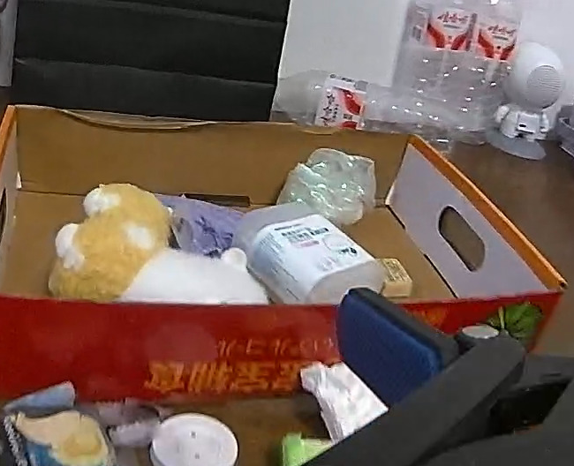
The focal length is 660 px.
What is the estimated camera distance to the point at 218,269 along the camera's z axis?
1.186ft

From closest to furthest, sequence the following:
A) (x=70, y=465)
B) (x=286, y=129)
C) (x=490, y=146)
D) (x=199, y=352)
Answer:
1. (x=70, y=465)
2. (x=199, y=352)
3. (x=286, y=129)
4. (x=490, y=146)

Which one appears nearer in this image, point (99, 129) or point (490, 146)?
point (99, 129)

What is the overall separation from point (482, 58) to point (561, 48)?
0.171 meters

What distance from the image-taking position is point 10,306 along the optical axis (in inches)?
10.74

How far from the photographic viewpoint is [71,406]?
0.296 metres

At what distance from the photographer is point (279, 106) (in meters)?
0.725

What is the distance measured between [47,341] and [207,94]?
1.274 ft

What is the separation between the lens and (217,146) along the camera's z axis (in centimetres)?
51.0

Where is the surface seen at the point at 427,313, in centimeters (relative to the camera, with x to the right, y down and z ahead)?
(7.5, 4.3, 34.1)

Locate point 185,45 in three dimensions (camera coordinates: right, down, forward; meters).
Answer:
(-0.093, -0.177, 0.601)

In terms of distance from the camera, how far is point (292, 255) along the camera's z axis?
407mm

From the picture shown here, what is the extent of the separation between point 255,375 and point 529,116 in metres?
0.602

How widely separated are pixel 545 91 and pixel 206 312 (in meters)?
0.616

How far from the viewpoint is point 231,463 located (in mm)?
301

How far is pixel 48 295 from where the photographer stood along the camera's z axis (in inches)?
15.27

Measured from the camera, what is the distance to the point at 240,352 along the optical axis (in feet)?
1.056

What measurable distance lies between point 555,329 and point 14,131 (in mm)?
425

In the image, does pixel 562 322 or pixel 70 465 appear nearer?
pixel 70 465

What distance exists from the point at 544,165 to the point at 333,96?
297 mm

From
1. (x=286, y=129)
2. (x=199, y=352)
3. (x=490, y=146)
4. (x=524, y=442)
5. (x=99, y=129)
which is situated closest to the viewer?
(x=524, y=442)

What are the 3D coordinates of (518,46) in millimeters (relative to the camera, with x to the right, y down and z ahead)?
(297, -216, 764)

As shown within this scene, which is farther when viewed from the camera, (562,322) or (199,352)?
(562,322)
